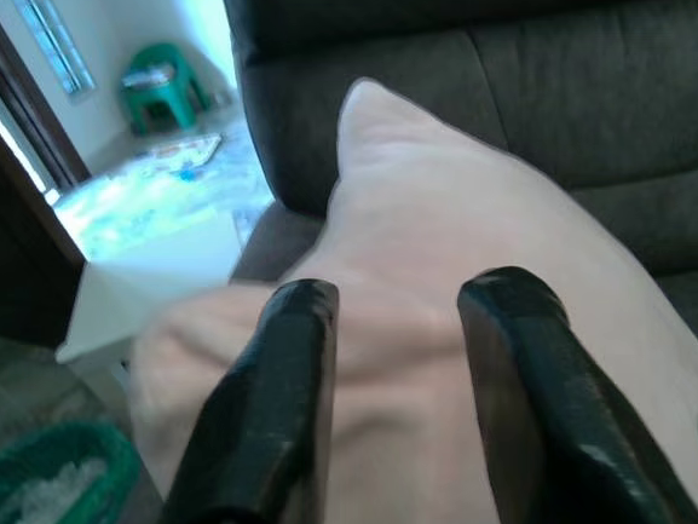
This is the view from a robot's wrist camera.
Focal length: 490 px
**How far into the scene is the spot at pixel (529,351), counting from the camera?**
0.067 m

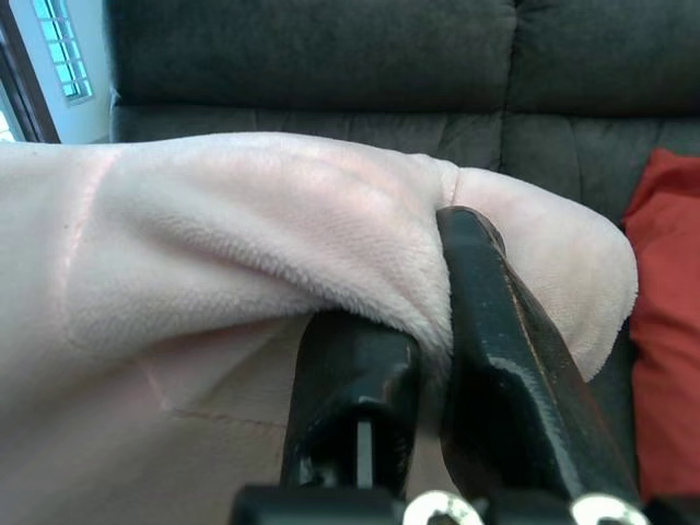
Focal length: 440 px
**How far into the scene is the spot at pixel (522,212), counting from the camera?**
0.095 m

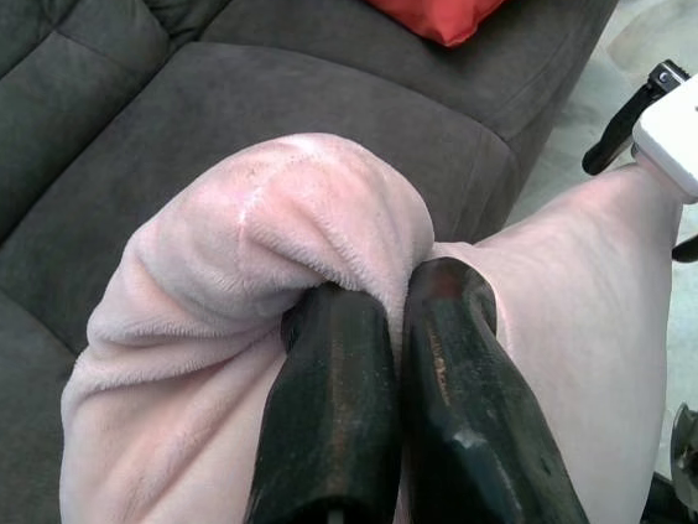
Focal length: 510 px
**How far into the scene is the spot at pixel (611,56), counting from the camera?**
1.151 m

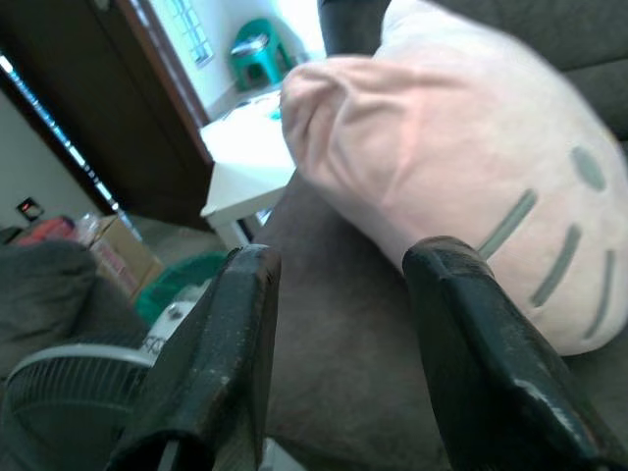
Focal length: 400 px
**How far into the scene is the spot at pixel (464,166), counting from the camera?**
0.285 m

